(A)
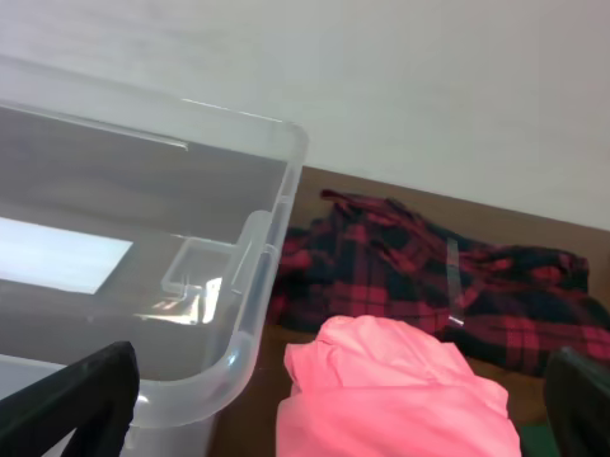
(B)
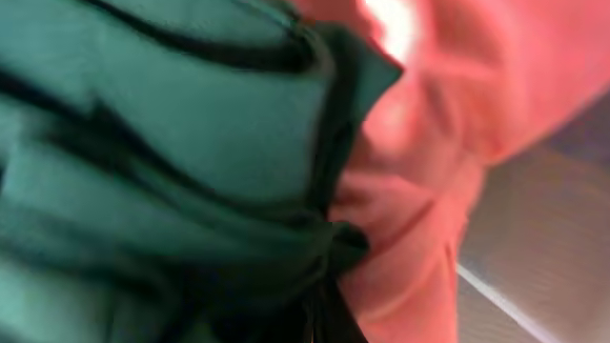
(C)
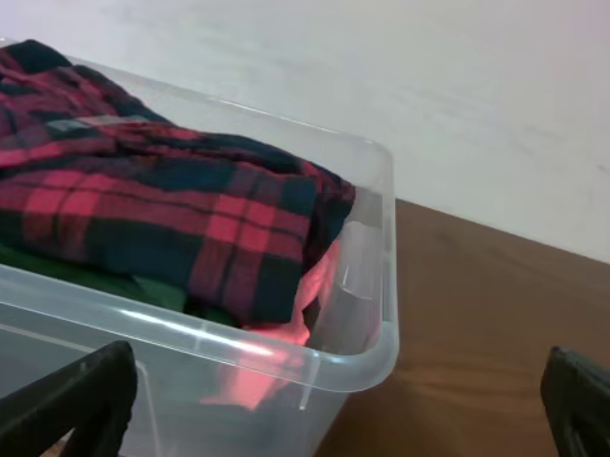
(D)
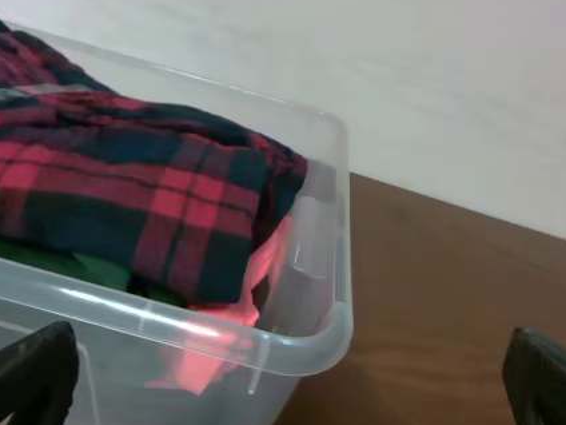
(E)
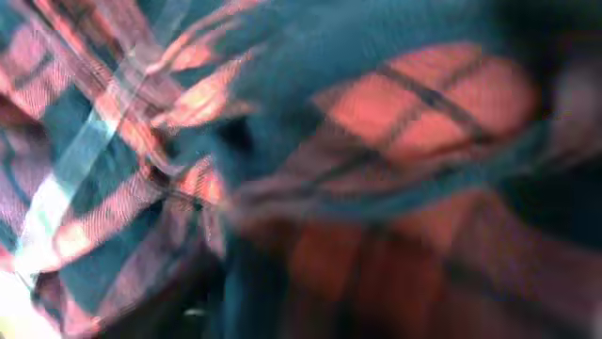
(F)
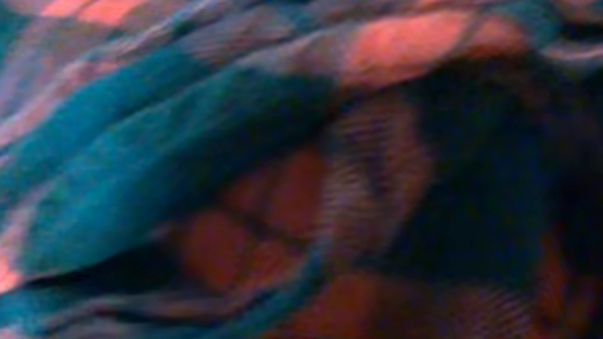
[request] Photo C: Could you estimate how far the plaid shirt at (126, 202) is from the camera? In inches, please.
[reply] 7.9
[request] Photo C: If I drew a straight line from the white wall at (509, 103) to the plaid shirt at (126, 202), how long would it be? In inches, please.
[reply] 20.0
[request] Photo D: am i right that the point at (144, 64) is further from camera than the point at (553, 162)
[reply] nope
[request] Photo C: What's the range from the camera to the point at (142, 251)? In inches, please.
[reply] 7.6
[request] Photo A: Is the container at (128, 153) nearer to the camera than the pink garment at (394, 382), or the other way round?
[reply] pink garment
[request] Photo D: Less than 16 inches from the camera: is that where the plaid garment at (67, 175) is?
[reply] yep
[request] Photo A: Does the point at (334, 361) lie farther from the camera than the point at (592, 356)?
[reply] nope
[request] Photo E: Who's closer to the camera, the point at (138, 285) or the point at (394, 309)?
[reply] point at (394, 309)
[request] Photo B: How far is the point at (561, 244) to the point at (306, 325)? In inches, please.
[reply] 7.0
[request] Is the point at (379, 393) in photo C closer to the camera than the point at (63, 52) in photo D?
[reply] yep
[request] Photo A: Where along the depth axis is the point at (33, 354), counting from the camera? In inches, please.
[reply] 10.9
